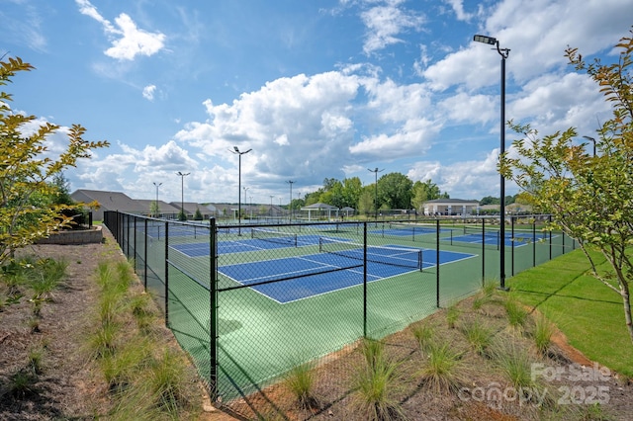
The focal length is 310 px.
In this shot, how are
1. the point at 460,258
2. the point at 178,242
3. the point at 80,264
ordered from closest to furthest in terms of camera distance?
the point at 80,264, the point at 460,258, the point at 178,242

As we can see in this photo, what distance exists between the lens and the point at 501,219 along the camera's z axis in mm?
8625

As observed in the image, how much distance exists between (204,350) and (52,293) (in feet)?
15.3

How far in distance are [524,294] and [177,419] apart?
27.7 feet

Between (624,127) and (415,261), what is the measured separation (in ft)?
39.4

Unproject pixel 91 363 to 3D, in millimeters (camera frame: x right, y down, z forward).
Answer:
(-3121, 2120, 4340)

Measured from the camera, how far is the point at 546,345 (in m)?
4.78

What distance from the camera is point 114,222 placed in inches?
803

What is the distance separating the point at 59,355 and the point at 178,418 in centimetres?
275

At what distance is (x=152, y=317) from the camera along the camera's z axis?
20.0ft

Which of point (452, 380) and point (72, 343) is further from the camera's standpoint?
point (72, 343)

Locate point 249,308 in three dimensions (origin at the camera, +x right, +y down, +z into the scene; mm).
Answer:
(-1611, 2375, 7551)

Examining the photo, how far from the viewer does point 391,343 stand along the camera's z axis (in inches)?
205

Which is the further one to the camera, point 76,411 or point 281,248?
point 281,248

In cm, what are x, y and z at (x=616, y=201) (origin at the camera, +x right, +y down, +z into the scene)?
(275, -9, 286)

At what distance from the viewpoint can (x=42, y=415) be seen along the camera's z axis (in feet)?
10.5

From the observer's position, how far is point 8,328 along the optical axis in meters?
4.98

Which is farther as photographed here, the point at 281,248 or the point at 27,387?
the point at 281,248

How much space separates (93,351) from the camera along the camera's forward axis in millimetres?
4484

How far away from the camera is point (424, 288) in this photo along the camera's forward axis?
9.46 metres

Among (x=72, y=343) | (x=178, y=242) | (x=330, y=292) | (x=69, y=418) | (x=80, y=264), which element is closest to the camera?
(x=69, y=418)

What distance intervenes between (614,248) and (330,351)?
3.98 m

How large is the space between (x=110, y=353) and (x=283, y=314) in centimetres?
351
